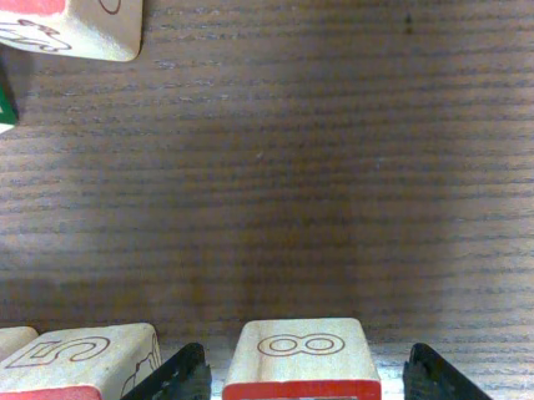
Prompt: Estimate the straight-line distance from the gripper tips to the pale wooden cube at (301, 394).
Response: around 0.8 inches

